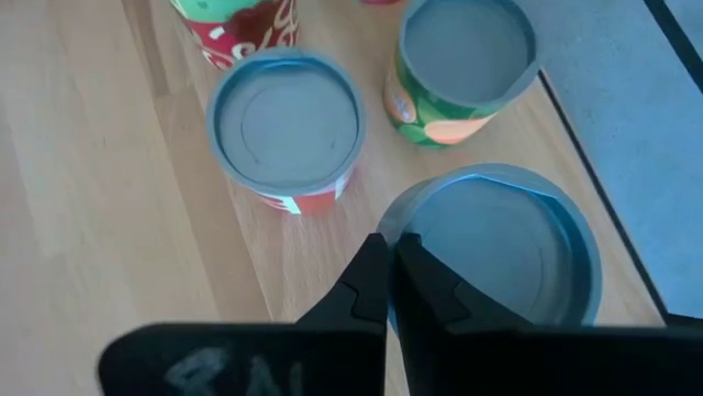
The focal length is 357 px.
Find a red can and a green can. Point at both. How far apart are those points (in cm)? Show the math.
Red can: at (286, 126), depth ≈ 15.0 cm
Green can: at (462, 77), depth ≈ 15.9 cm
Difference in the image plane ≈ 8.0 cm
Depth difference = 15.9 − 15.0 = 0.9 cm
Straight-line distance = √(difference in the image plane² + depth difference²) = √(8.0² + 0.9²) = 8.1 cm
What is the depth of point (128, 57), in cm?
25.7
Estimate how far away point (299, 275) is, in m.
0.19
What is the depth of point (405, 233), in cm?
10.8
